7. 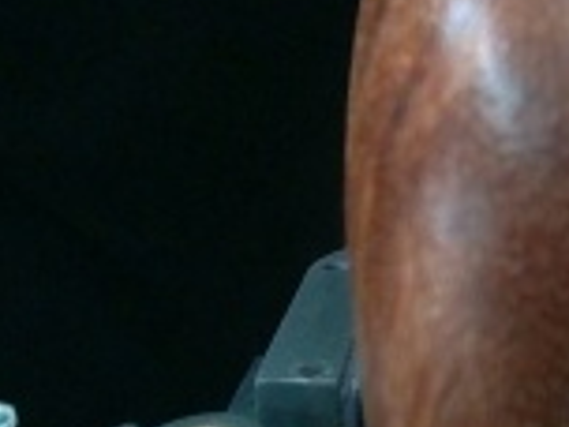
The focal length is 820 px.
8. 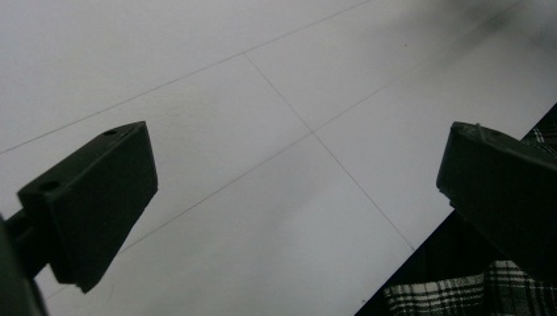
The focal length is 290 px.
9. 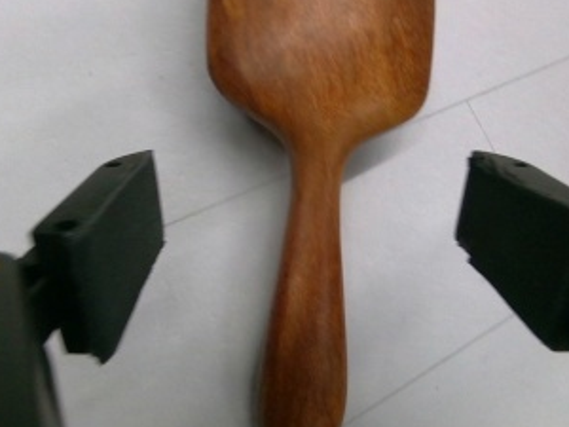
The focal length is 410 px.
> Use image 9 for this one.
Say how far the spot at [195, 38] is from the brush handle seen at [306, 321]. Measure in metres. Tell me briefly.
About 0.12 m apart.
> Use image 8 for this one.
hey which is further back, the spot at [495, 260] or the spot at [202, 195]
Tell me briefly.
The spot at [495, 260], I'd say.
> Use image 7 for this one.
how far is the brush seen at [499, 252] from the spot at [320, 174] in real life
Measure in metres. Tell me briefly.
Approximately 1.28 m.
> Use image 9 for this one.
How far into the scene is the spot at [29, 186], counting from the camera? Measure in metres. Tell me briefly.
Roughly 0.14 m.
